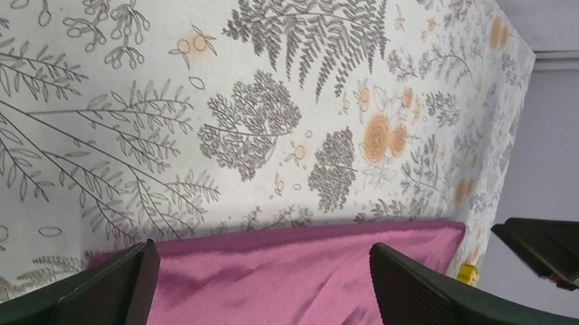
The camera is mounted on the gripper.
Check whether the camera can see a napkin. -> yes
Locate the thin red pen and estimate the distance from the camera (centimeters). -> No thin red pen in view, so I can't say.
